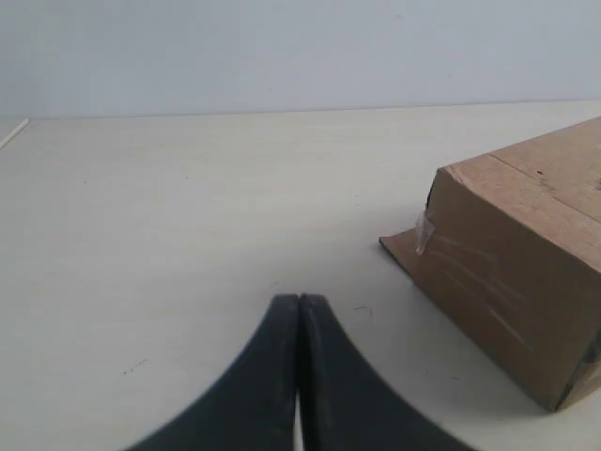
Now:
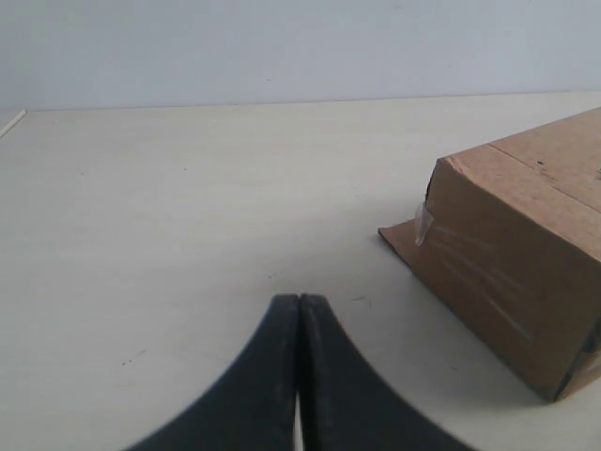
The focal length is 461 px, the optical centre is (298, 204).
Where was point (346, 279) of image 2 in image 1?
[346, 288]
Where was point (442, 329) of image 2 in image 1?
[443, 338]
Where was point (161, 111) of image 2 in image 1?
[164, 120]
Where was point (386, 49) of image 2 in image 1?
[386, 59]
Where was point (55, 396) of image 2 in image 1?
[56, 405]
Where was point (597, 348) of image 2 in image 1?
[598, 358]
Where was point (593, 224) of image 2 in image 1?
[593, 234]
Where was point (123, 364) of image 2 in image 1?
[124, 373]
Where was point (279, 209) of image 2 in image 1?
[280, 218]
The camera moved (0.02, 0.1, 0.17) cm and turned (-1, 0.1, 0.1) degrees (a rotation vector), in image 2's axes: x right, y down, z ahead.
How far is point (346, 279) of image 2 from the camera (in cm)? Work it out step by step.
Same point in image 1: (346, 288)
Lens distortion: small
Corrected for the turn = (346, 288) rotated by (1, -0.1, -0.1) degrees = (345, 280)
Parallax in x = 345 − 346 = -1 px, too small to triangulate
Depth by eye ≈ 35.6 cm
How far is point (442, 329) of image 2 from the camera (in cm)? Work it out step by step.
Same point in image 1: (443, 338)
Lens distortion: small
Corrected for the turn = (443, 338) rotated by (1, -0.1, -0.1) degrees = (442, 329)
Parallax in x = 442 − 442 = 0 px, too small to triangulate
Depth by eye ≈ 31.7 cm
